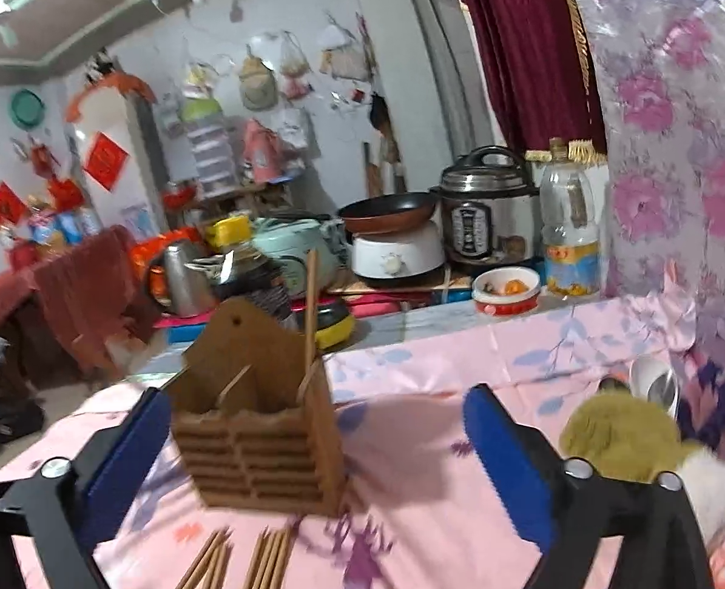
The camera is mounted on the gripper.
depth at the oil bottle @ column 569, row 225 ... 56.9 centimeters
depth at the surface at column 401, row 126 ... 201.8 centimeters
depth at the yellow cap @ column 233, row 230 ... 32.9 centimeters
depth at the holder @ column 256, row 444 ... 27.8 centimeters
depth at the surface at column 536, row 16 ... 54.9 centimeters
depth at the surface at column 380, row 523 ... 27.0 centimeters
